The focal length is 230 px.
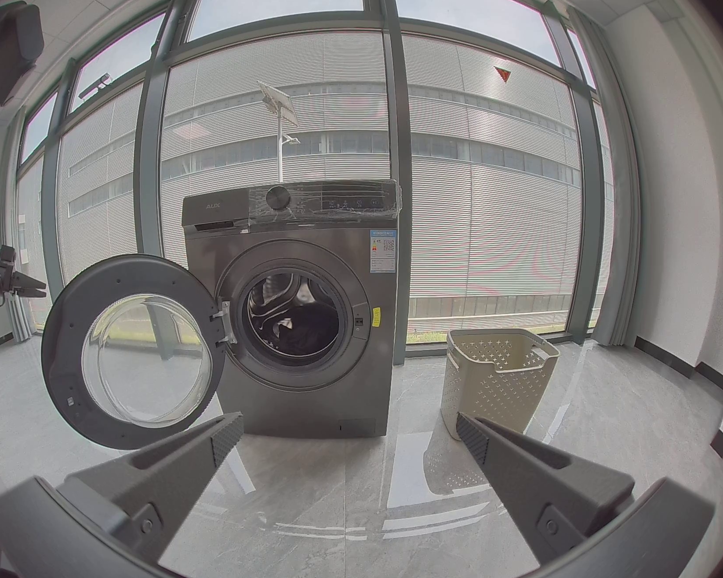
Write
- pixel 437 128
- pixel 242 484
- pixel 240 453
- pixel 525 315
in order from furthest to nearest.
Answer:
pixel 525 315 > pixel 437 128 > pixel 240 453 > pixel 242 484

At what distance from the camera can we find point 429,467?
1.983 feet

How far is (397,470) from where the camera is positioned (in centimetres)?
60.3

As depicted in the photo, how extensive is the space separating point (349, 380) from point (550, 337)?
166.1cm

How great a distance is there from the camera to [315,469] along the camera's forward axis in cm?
59.4

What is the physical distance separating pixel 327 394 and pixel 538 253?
4.992 ft

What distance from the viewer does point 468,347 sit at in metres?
0.86

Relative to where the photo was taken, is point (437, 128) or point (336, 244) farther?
point (437, 128)

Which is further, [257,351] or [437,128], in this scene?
[437,128]

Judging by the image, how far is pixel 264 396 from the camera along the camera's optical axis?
658 mm

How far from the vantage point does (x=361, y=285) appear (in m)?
0.60

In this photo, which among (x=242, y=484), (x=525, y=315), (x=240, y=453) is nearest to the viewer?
(x=242, y=484)

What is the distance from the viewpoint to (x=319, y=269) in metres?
0.58

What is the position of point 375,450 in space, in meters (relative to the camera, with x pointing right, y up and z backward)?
(0.056, -0.556, -0.682)

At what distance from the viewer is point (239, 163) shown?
3.538 ft

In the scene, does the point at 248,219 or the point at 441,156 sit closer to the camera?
the point at 248,219

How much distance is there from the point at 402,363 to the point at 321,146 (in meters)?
1.27

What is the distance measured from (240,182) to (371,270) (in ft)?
3.35

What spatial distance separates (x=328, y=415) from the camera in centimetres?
69.0

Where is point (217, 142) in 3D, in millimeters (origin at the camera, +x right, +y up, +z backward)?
(-805, 856, -1032)

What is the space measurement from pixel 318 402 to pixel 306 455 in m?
0.21

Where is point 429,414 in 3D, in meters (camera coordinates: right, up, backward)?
(0.287, -0.514, -0.854)

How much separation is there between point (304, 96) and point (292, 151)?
0.34 meters
